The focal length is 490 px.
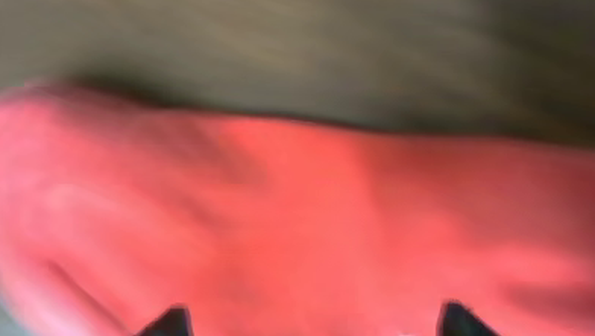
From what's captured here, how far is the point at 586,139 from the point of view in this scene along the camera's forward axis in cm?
23.4

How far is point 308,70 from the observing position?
24.3cm

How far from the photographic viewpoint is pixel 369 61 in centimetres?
24.3

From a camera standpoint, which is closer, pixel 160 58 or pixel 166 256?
pixel 166 256

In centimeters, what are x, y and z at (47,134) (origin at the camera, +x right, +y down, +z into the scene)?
(-11.6, -1.6, 23.1)

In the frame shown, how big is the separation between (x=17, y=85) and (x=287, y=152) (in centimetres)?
14.0

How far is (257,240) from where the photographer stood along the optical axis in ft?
0.738

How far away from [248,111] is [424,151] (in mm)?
87

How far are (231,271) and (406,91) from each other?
119 mm

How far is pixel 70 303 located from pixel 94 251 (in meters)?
0.026

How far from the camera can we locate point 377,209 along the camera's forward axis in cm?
22.5

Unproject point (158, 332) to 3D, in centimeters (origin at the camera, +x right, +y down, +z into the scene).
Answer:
(-2.3, 2.7, 8.1)

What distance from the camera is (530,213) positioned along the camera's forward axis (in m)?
0.222

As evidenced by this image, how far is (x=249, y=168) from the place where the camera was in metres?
0.229

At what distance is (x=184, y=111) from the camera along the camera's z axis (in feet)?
0.786

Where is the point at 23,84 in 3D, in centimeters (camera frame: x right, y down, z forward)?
(-13.6, -4.2, 24.8)

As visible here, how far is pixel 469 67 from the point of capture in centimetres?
24.1

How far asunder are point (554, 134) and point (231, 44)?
0.165m

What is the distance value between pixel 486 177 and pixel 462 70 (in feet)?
0.178

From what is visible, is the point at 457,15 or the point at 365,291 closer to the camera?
the point at 365,291

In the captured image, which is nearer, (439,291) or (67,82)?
(439,291)
